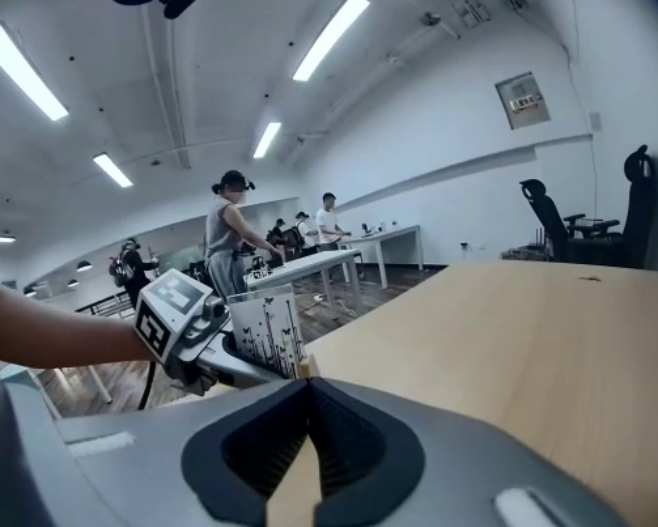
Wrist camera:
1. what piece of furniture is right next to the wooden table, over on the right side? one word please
chair
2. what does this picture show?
a gripper's view over a wooden table in a bright workspace, with a second hand-held device holding a clear piece with a dark plant-like pattern and people working in the background.
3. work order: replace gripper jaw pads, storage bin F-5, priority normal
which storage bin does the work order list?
bin F-5
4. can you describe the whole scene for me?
it's a wide, distorted view of a white-walled room with strip lights on the ceiling and several people standing around, some at white tables. in front there's a light wood table, a gripper with dark jaws, and someone's arm reaching in with a device that has black and white markers on it. a couple of black office chairs sit over on the right.
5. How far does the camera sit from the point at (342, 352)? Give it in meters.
roughly 0.34 m
